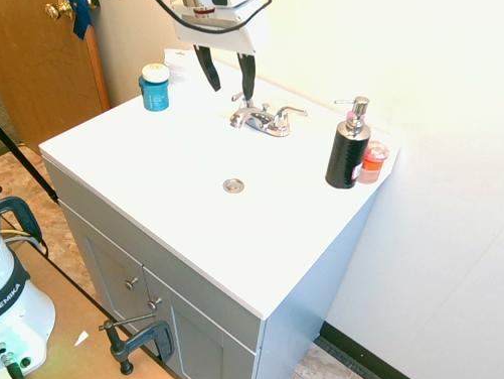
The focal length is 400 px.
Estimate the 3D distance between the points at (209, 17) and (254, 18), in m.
0.093
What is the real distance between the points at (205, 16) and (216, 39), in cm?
4.0
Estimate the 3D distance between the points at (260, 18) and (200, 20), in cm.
12.1
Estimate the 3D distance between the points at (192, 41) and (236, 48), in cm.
10.6
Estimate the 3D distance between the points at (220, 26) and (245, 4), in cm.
6.9
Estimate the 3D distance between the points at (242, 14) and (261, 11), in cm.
3.5
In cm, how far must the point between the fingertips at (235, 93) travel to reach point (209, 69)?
6.6
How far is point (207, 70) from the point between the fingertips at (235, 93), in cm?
6.9
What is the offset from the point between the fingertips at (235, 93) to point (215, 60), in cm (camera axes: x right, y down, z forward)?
-3.8, -5.9, -0.8
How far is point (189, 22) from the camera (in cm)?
69.6
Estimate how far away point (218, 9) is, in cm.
61.2
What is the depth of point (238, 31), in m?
0.627
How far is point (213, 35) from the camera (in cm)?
67.3
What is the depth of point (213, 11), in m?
0.634
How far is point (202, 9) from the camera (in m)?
0.636
